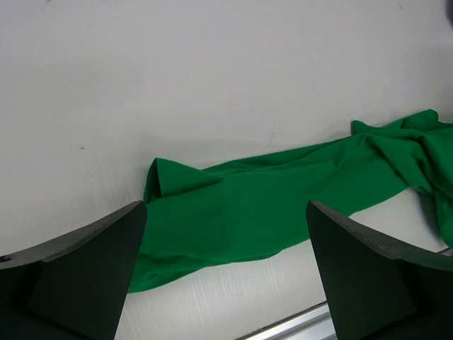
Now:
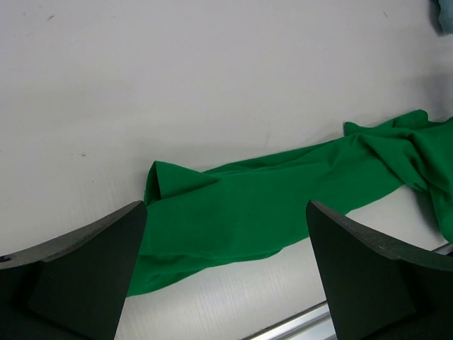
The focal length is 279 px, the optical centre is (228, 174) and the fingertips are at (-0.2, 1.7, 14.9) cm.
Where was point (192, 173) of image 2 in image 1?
[194, 171]
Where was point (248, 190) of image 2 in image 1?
[251, 191]
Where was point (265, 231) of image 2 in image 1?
[267, 233]
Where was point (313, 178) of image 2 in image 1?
[318, 179]
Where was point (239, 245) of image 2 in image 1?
[240, 246]
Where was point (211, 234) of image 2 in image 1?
[212, 235]
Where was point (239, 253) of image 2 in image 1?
[239, 255]
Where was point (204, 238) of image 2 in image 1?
[204, 239]
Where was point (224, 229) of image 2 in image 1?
[225, 231]
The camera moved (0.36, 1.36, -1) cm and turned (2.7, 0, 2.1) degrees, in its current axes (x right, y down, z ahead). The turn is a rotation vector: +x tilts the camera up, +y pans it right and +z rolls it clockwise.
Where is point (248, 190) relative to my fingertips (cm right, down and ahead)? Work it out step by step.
Same point in image 1: (251, 191)
Lens distortion: small
With the camera's turn undone = (251, 191) rotated by (-2.7, 0, -2.1) degrees = (252, 203)
Disparity in y = 203 - 190 = 13 px
Pixels from centre = 203 - 174 = 29 px
Depth = (focal length * move down - pixels from centre * move ahead) / disparity = (279 * 1.36 - 29 * (-1)) / 13 = (379.44 - (-29)) / 13 = 408.44 / 13 = 31.4 cm
Right of the camera = (x - centre x) * depth / focal length = (248 - 228) * 31.4 / 279 = 2.3 cm
Down from the camera = (y - centre y) * depth / focal length = (190 - 174) * 31.4 / 279 = 1.8 cm
From the fingertips = (right, down, depth) - fingertips = (2.3, 1.8, 31.4) - (-0.2, 1.7, 14.9) = (2.5, 0.1, 16.5) cm
Would the fingertips close on that exact spot? no
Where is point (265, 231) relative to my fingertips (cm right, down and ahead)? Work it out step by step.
Same point in image 1: (267, 233)
Lens distortion: small
With the camera's turn undone = (267, 233) rotated by (-2.7, 0, -2.1) degrees = (270, 245)
Disparity in y = 245 - 231 = 14 px
Pixels from centre = 245 - 174 = 71 px
Depth = (focal length * move down - pixels from centre * move ahead) / disparity = (279 * 1.36 - 71 * (-1)) / 14 = (379.44 - (-71)) / 14 = 450.44 / 14 = 32.2 cm
Right of the camera = (x - centre x) * depth / focal length = (265 - 228) * 32.2 / 279 = 4.3 cm
Down from the camera = (y - centre y) * depth / focal length = (231 - 174) * 32.2 / 279 = 6.6 cm
From the fingertips = (right, down, depth) - fingertips = (4.3, 6.6, 32.2) - (-0.2, 1.7, 14.9) = (4.5, 4.9, 17.3) cm
Would the fingertips close on that exact spot? no
